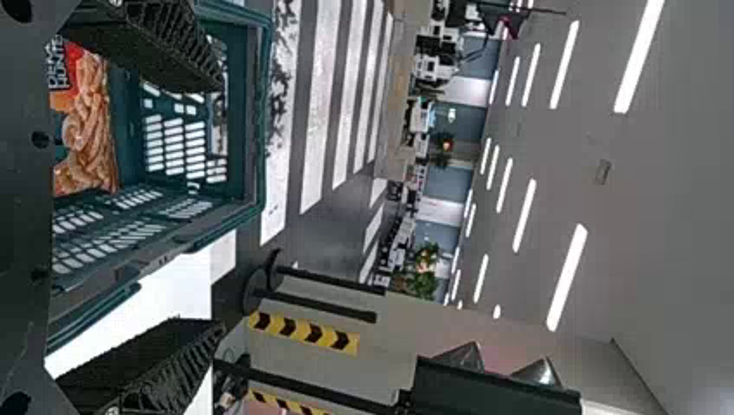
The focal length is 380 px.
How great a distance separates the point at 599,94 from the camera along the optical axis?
4.156m

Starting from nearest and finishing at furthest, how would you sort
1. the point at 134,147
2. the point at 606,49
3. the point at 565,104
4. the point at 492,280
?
the point at 134,147, the point at 606,49, the point at 565,104, the point at 492,280

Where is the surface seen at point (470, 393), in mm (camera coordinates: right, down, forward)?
(455, 834, 1653)

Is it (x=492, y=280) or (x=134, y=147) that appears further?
(x=492, y=280)

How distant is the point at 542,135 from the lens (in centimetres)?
617.6

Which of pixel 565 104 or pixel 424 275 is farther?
pixel 424 275

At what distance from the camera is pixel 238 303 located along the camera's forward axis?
2.443 meters

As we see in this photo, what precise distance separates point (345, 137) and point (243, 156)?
13.104 feet

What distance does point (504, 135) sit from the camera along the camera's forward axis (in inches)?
374.20

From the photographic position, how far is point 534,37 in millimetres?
8187

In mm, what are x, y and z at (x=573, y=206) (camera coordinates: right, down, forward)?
(2362, 10, 4270)

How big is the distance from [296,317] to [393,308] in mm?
780

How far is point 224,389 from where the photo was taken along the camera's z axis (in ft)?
7.797

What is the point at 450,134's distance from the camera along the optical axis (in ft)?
43.814

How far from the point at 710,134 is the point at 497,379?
2.099m

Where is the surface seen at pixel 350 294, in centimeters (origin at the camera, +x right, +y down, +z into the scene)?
(-14.4, 77.0, 324.1)

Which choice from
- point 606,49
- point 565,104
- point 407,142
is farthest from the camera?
point 407,142

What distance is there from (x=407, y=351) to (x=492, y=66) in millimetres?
12455

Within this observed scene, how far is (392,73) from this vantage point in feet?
21.353

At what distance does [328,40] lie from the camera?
3153 mm

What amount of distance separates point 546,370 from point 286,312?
67.55 inches

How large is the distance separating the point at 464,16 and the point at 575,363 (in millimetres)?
8839

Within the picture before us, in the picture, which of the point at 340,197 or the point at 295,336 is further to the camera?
the point at 340,197
